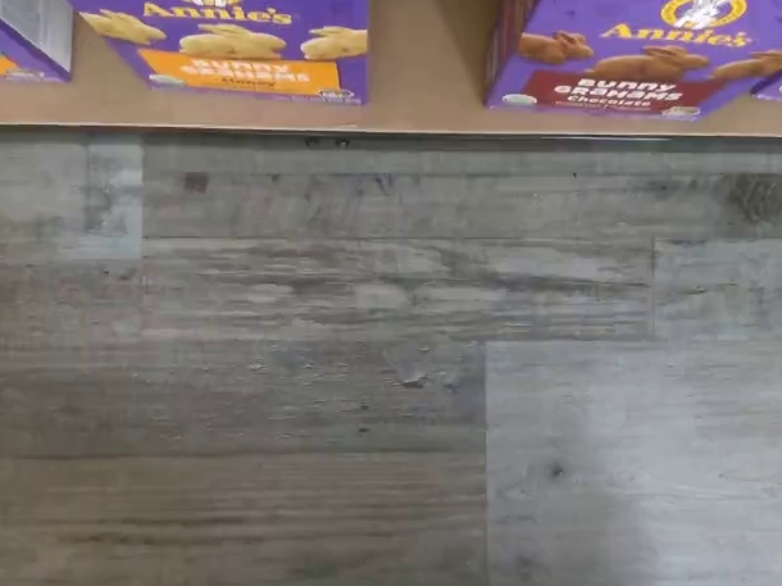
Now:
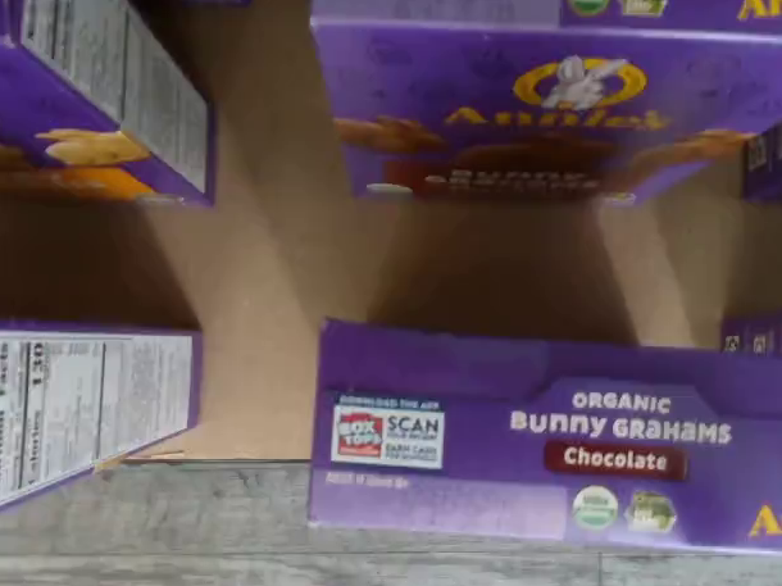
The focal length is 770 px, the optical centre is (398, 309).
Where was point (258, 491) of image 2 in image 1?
[390, 191]
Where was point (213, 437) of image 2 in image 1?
[378, 114]
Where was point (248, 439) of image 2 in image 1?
[403, 115]
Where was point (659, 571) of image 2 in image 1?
[698, 252]
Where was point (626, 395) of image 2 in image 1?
out of view
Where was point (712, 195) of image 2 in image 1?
out of view
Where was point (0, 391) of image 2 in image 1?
out of view
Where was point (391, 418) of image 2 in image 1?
out of view
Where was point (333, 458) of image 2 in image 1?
out of view
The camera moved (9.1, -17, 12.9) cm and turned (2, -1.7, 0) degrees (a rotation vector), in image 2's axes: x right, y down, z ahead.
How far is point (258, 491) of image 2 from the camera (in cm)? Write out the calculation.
Same point in image 1: (390, 191)
Lens distortion: small
Without the rotation = (390, 191) rotated by (-2, 1.7, 0) degrees = (413, 218)
Parallax in y = 218 − 491 = -273 px
Pixels from centre = 218 − 309 = -91 px
Depth = (focal length × move down − pixels from centre × move ahead) / parallax = (770 × (-17) − (-91) × 12.9) / (-273) = (-13090 − (-1173.9)) / (-273) = -11916.1 / (-273) = 43.6 cm
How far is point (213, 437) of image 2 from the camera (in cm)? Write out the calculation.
Same point in image 1: (378, 114)
Lens distortion: small
Without the rotation = (378, 114) rotated by (-2, 1.7, 0) degrees = (401, 142)
Parallax in y = 142 − 437 = -295 px
Pixels from centre = 142 − 309 = -167 px
Depth = (focal length × move down − pixels from centre × move ahead) / parallax = (770 × (-17) − (-167) × 12.9) / (-295) = (-13090 − (-2154.3)) / (-295) = -10935.7 / (-295) = 37.1 cm
